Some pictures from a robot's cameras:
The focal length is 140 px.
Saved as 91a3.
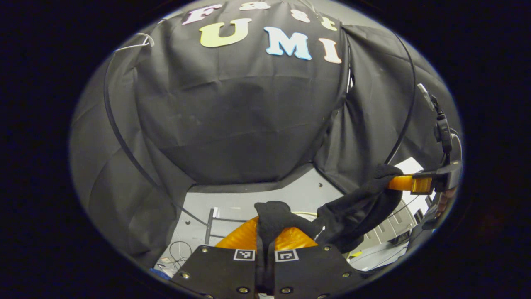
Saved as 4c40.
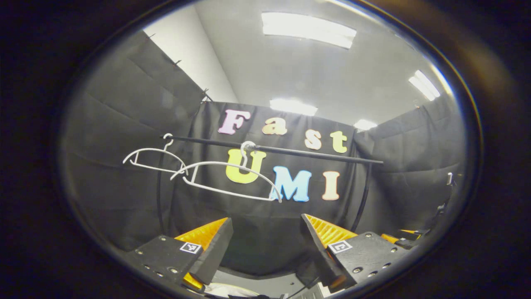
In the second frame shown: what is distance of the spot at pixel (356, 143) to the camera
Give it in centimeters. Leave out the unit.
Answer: 109.5
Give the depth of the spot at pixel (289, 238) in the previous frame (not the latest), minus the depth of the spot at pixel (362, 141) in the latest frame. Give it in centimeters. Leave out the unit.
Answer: -92.6
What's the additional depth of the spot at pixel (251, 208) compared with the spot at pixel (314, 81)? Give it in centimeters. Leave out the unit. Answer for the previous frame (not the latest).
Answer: 16.6
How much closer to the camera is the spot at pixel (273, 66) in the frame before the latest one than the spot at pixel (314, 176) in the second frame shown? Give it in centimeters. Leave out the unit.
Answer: 45.1
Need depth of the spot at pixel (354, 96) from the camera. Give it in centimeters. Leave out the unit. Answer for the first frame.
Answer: 79.2
